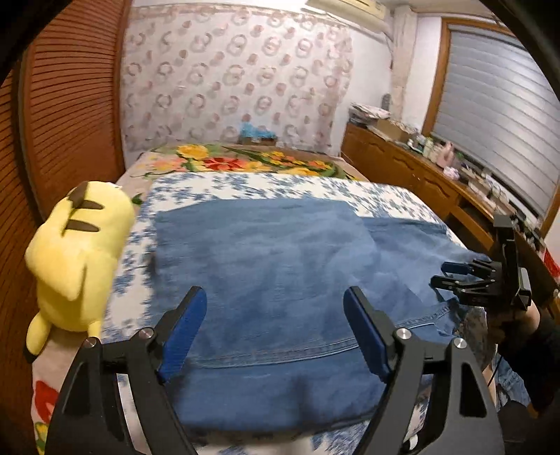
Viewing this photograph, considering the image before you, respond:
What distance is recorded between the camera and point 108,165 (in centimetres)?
77.3

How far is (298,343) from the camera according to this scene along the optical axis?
0.154 metres

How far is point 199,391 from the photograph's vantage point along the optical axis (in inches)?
4.48

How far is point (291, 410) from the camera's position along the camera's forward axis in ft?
0.371

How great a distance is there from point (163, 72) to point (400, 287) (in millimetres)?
2142

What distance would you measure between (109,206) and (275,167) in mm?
905

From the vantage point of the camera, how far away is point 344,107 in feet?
6.335

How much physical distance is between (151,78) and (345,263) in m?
2.109

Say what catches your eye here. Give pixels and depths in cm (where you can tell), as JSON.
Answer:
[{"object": "slatted wooden door", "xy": [70, 105]}, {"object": "flowered blanket", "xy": [245, 161], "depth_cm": 115.0}, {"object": "blue floral sheet", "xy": [266, 187], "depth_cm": 38.5}, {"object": "yellow plush toy", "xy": [77, 259]}, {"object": "wooden cabinet", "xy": [420, 179], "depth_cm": 131.1}]

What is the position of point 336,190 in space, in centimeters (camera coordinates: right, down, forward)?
(12.6, -9.1, 42.8)

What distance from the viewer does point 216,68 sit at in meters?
1.436

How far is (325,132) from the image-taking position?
6.699 ft

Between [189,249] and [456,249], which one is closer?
[189,249]

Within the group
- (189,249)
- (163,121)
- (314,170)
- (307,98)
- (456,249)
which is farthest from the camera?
(307,98)

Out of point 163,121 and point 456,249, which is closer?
point 456,249

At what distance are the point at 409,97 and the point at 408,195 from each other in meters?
1.922

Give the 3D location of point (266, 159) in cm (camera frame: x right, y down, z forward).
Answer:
(-5.4, -44.8, 123.3)

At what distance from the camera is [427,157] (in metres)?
1.473
